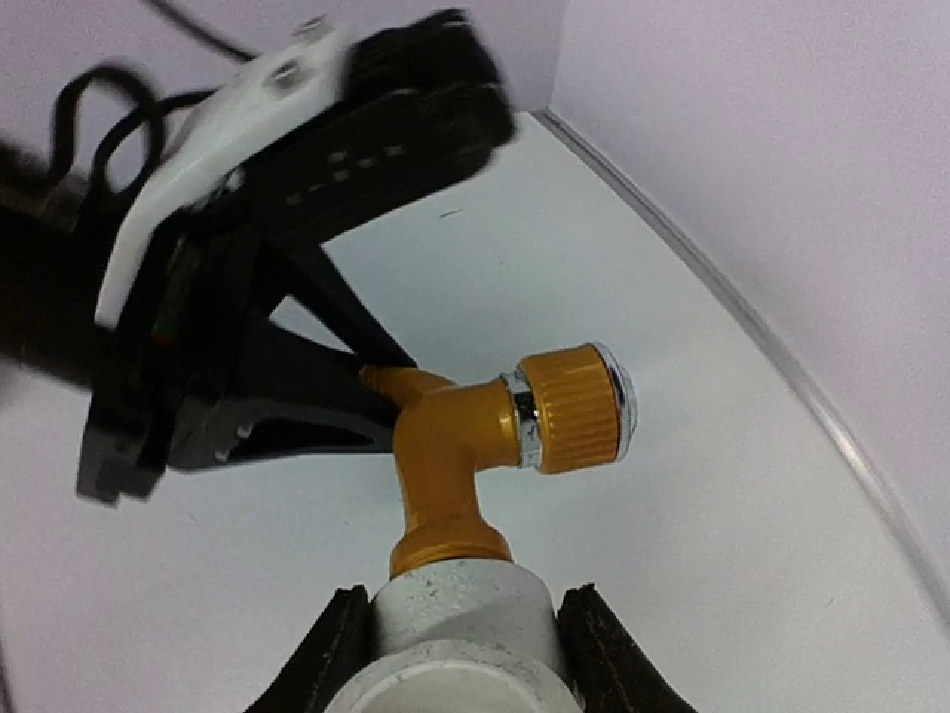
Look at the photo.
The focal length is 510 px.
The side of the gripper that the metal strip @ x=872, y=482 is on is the right.
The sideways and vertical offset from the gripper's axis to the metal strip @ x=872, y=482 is 0.329 meters to the right and 0.143 meters down.
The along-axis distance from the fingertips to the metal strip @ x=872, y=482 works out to 0.176 meters.
